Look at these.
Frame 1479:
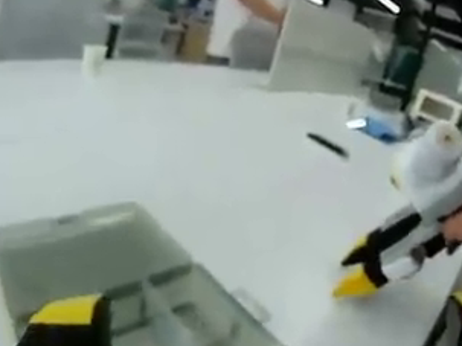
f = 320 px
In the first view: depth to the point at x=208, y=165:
0.5 m
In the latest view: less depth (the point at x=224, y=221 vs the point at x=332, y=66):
The point at x=224, y=221
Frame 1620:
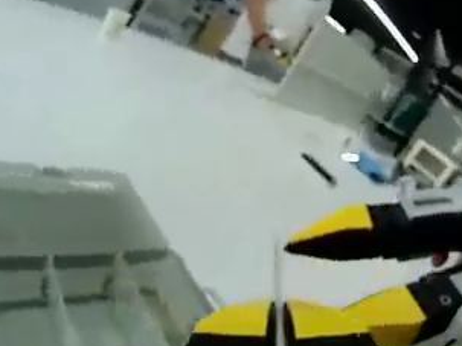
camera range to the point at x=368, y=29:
4.9 m
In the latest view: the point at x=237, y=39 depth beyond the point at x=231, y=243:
1.2 m
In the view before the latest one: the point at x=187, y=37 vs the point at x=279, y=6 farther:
The point at x=187, y=37
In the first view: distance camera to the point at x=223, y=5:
1.5 m
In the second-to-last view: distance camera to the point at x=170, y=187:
0.4 m
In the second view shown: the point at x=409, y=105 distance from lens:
1.8 m
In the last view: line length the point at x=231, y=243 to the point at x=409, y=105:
1.9 m
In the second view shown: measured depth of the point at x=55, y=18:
0.7 m
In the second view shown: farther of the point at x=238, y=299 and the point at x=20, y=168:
The point at x=238, y=299
